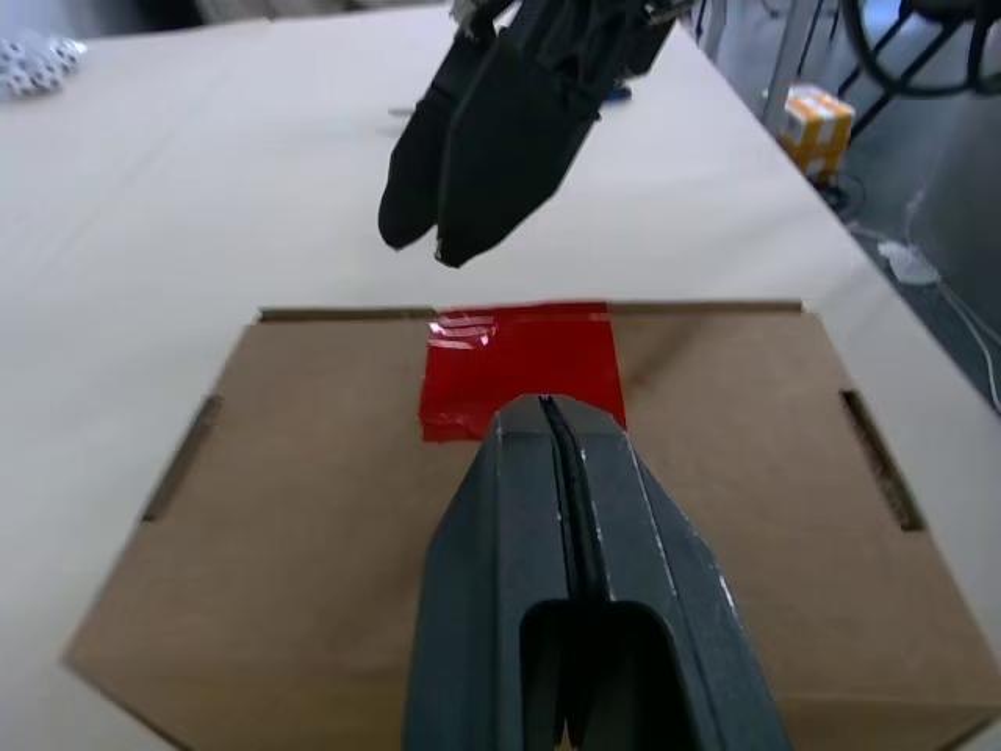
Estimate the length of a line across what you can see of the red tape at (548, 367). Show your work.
Real size ≈ 4.2 cm
Endpoints: (424, 377), (616, 363)
Apparent size = √((616 - 424)² + (377 - 363)²) = 193 px
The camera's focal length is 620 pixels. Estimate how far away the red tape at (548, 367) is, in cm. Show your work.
Depth = focal length × real size / apparent size = 620 × 4.2 / 193 = 13.5 cm
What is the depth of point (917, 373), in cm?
23.0
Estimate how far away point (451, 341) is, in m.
0.143
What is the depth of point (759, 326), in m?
0.141
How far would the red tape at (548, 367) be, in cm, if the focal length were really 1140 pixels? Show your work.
Depth = focal length × real size / apparent size = 1140 × 4.2 / 193 = 24.8 cm
